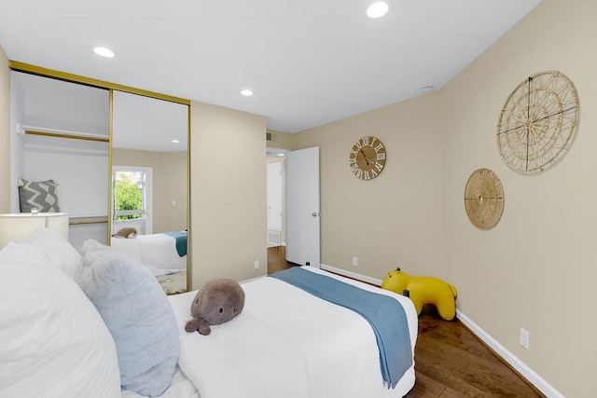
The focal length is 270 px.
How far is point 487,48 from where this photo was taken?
228 centimetres

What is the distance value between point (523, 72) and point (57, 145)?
4.18 m

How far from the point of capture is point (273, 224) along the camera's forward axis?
23.0ft

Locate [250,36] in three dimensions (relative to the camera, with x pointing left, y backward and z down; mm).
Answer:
(374, -2062, -1263)

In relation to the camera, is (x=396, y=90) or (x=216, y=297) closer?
(x=216, y=297)

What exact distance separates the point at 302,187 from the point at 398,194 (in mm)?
1816

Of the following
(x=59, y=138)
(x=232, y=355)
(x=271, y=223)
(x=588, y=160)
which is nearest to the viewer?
(x=232, y=355)

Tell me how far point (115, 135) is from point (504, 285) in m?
3.97

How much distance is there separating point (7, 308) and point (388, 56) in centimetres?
274

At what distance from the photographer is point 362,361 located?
1.43m

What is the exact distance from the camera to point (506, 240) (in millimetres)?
2115

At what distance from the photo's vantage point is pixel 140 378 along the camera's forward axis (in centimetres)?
104

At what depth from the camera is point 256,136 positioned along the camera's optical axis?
3898 millimetres

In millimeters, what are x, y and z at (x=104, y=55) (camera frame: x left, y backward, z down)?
(1675, -2295, -1243)

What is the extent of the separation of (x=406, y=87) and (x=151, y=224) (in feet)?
11.0

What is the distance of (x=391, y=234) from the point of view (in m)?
3.66

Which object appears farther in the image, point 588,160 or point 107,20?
point 107,20

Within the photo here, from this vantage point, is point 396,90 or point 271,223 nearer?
point 396,90

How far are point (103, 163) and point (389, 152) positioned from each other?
138 inches

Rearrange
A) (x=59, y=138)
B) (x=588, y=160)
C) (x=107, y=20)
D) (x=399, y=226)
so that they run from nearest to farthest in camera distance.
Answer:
(x=588, y=160) < (x=107, y=20) < (x=59, y=138) < (x=399, y=226)

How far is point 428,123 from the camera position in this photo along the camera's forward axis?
3254mm

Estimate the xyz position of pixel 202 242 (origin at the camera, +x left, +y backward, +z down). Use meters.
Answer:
(1.22, -3.38, 0.56)

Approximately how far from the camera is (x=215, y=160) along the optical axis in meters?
3.51
